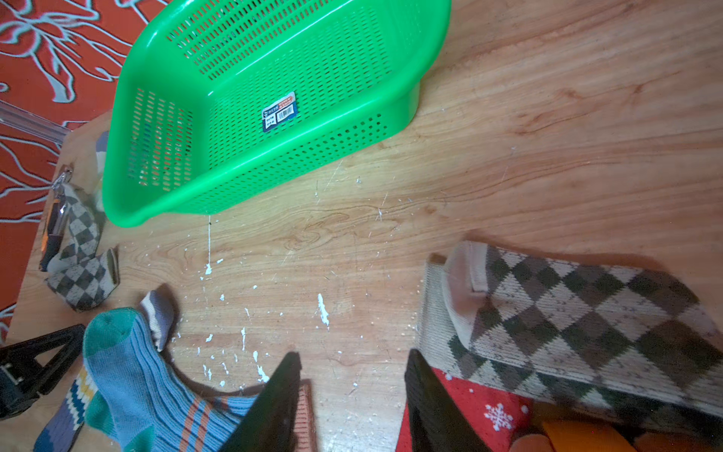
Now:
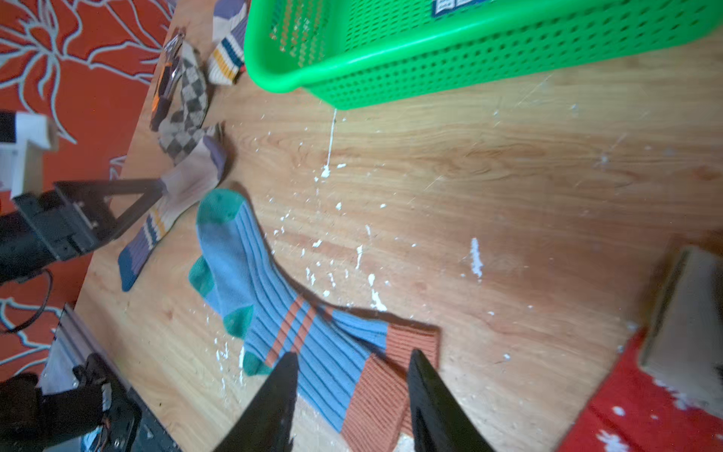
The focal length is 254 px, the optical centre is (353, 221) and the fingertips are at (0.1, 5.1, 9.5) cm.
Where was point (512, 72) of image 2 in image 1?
[317, 164]
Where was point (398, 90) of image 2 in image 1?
[250, 191]
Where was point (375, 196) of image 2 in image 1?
[248, 280]
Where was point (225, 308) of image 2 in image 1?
[124, 438]
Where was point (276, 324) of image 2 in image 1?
[177, 434]
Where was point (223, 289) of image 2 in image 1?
[121, 418]
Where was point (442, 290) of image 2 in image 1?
[306, 346]
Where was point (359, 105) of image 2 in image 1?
[225, 207]
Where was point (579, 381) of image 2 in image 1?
[399, 384]
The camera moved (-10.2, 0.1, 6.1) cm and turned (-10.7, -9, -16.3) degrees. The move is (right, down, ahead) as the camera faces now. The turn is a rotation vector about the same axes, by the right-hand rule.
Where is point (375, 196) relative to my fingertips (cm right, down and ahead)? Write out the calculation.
In image 1: (248, 280)
Lens distortion: small
Corrected for the turn = (248, 280) rotated by (10.7, 9, 16.3) degrees = (288, 206)
Shift in x = 288 − 375 = -87 px
Pixels from centre = 288 − 353 = -65 px
Depth = (focal length × move right − pixels from centre × move ahead) / shift = (254 × (-10.2) − (-65) × 6.1) / (-87) = (-2590.8 − (-396.5)) / (-87) = -2194.3 / (-87) = 25.2 cm
Right of the camera ≈ 2.2 cm
Down from the camera ≈ -2.3 cm
From the fingertips = (right, down, depth) − fingertips = (2.2, -2.3, 25.2) − (0.1, 5.1, 9.5) = (2.1, -7.4, 15.7) cm
Between the fingers? no
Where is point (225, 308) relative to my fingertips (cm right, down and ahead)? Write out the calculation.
In image 1: (124, 438)
Lens distortion: small
Corrected for the turn = (124, 438) rotated by (10.7, 9, 16.3) degrees = (172, 298)
Shift in x = 172 − 225 = -53 px
Pixels from centre = 172 − 353 = -181 px
Depth = (focal length × move right − pixels from centre × move ahead) / shift = (254 × (-10.2) − (-181) × 6.1) / (-53) = (-2590.8 − (-1104.1)) / (-53) = -1486.7 / (-53) = 28.1 cm
Right of the camera ≈ -14.2 cm
Down from the camera ≈ 9.0 cm
From the fingertips = (right, down, depth) − fingertips = (-14.2, 9.0, 28.1) − (0.1, 5.1, 9.5) = (-14.3, 3.9, 18.6) cm
Between the fingers? no
